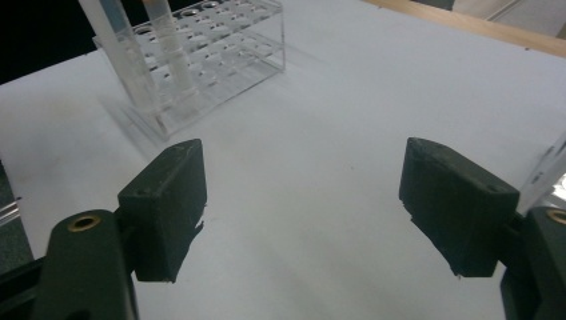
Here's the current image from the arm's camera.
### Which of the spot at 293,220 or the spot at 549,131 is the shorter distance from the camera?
the spot at 293,220

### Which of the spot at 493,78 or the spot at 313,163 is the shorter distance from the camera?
the spot at 313,163

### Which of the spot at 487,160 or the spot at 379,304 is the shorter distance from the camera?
the spot at 379,304

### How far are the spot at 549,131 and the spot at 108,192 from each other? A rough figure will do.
approx. 37 cm

